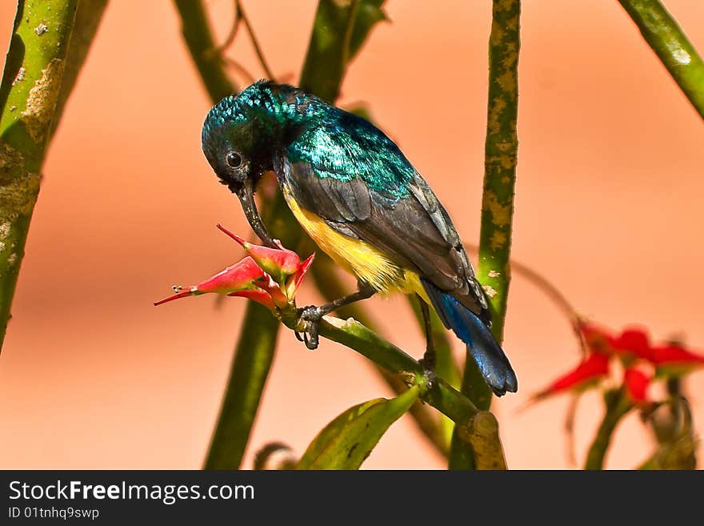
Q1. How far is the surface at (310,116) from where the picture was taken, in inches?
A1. approx. 13.7 inches

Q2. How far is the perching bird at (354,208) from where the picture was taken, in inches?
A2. approx. 13.2 inches

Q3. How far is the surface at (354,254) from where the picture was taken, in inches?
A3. approx. 13.3 inches

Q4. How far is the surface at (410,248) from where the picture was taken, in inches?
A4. approx. 12.9 inches

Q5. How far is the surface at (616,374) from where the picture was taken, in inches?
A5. approx. 12.7 inches

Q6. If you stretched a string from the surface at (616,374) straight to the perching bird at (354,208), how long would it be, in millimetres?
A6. approx. 67 millimetres

